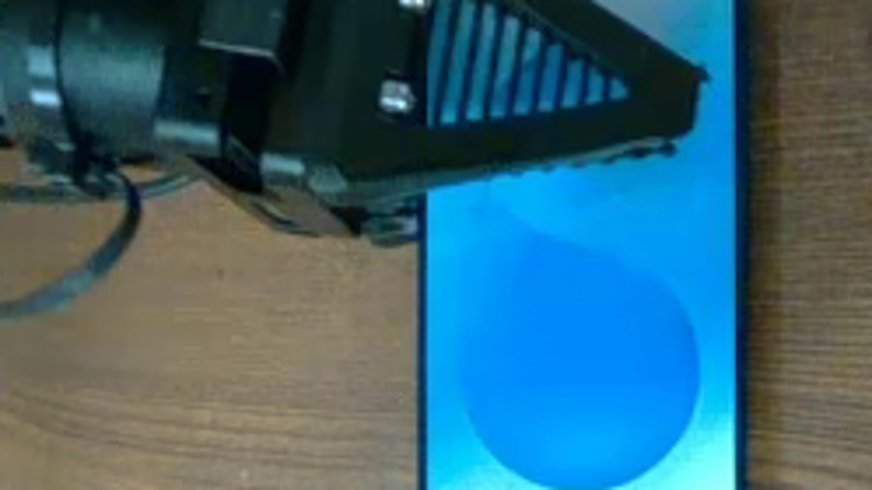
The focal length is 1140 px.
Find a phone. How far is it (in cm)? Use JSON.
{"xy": [576, 257], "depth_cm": 26.8}
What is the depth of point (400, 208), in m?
0.273
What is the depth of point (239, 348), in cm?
42.3
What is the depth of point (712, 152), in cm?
25.8
